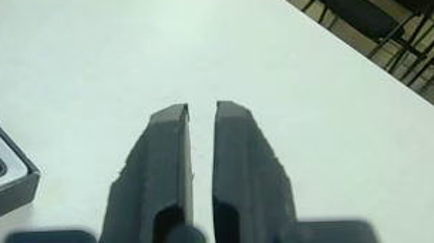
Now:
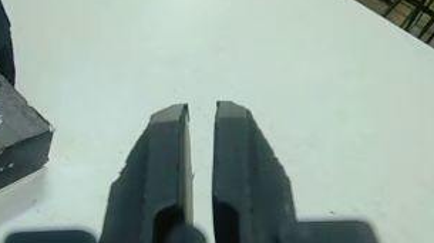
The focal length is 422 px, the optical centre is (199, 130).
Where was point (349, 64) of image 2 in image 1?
[338, 109]
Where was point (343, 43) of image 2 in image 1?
[334, 87]
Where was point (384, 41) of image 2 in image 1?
[373, 87]
